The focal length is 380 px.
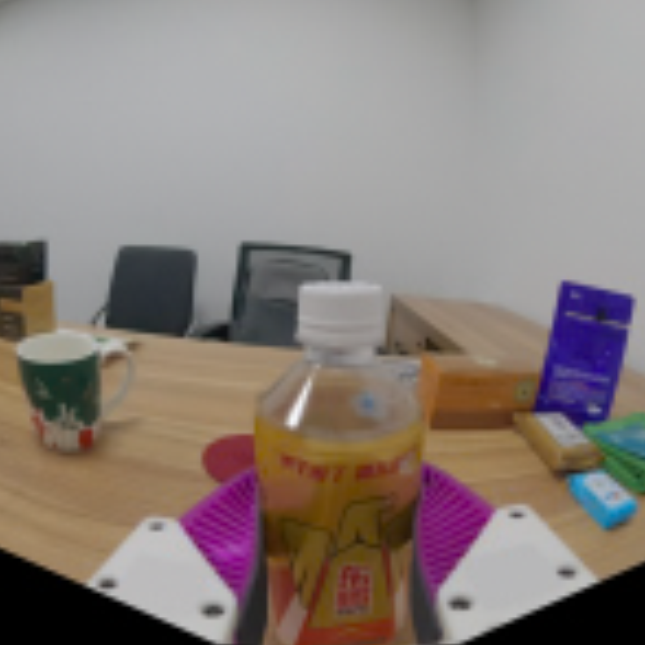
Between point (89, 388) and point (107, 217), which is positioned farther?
point (107, 217)

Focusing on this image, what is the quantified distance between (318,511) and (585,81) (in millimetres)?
1402

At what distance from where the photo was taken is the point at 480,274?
63.29 inches

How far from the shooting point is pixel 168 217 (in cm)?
159.6

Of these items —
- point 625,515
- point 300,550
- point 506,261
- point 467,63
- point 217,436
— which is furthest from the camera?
point 467,63

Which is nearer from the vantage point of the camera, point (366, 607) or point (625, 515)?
point (366, 607)

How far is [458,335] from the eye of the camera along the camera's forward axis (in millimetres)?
908

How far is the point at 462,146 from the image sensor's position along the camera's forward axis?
1661 mm

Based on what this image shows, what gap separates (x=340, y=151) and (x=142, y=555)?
1.75 meters

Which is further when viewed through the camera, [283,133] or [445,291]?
[445,291]

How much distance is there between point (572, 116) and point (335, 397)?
1.37m

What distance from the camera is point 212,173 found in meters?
1.58

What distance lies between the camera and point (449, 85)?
62.17 inches

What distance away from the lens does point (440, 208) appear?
172.1cm

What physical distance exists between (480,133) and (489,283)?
75.8 centimetres

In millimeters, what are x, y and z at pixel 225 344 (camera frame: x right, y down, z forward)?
(-172, 39, 667)

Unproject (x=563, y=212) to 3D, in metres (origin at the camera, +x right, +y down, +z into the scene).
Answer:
(0.793, -0.358, 1.044)

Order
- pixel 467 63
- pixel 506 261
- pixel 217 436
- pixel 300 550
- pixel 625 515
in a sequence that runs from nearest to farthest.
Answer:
pixel 300 550
pixel 625 515
pixel 217 436
pixel 506 261
pixel 467 63

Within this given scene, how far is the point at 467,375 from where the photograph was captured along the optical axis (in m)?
0.42

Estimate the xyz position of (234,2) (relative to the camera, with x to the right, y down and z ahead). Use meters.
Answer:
(-0.466, -1.585, 1.357)

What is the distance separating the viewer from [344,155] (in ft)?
5.31

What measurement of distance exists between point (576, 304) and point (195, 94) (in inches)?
68.33

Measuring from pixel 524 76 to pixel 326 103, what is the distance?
35.39 inches
